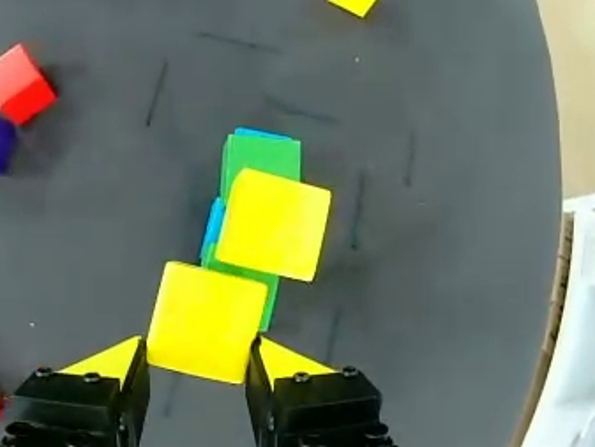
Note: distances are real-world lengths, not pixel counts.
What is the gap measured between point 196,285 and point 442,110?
8.60 inches

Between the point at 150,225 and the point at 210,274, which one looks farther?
the point at 150,225

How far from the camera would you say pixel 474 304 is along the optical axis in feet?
0.789

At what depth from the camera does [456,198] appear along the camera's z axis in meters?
0.242

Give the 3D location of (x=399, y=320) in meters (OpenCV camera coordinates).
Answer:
(0.066, 0.060, 0.223)

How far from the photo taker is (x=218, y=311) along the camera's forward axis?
10.4 centimetres

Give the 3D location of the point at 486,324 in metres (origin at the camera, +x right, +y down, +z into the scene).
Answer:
(0.142, 0.073, 0.243)

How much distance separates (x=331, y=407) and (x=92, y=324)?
0.499 ft

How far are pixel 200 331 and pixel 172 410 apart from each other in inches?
4.55

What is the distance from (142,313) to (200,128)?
0.352 feet

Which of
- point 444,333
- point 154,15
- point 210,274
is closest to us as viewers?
point 210,274

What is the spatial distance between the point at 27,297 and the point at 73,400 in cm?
14.2

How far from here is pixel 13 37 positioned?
0.551 feet

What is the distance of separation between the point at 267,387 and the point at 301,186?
0.201ft

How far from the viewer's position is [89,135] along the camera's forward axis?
0.180m

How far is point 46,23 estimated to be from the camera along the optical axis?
0.175m

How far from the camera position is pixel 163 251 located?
18.7 centimetres

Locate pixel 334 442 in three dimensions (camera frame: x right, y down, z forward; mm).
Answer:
(11, 47, 71)

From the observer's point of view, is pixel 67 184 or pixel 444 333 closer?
pixel 67 184

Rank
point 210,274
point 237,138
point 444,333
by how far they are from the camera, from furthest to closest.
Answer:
point 444,333, point 237,138, point 210,274

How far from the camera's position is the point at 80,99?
0.590 feet

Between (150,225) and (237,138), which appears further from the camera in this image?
(150,225)

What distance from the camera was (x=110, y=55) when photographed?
186 mm
